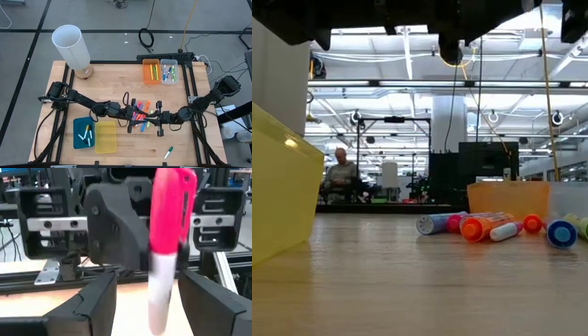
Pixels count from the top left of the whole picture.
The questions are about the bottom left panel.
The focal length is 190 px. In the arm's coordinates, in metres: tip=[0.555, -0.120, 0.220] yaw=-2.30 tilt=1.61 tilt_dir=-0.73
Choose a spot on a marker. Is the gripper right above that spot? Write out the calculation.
Marker: pixel (170, 210)
Spot straight below the gripper: (145, 274)
Error right in the image ≈ 0.007 m
Error up in the image ≈ -0.032 m (measured in the arm's xy plane; from this camera angle, the point appears above the landing spot)
Image right, in the arm's axes = (cos(yaw), sin(yaw)) = (cos(-2.30), sin(-2.30)) = (-0.666, -0.746)
Image up, in the arm's axes = (-sin(yaw), cos(yaw)) = (0.746, -0.666)
Move = error right × image right + error up × image up = 0.007 × (-0.666, -0.746) + (-0.032) × (0.746, -0.666) = (-0.029, 0.016) m
New position = tip + move = (0.555, -0.120) + (-0.029, 0.016) = (0.526, -0.104) m
Length of the move = √((-0.029)² + 0.016²) = 0.033 m
Lined up (within 0.02 m)? 0.033 ≥ 0.02, so no
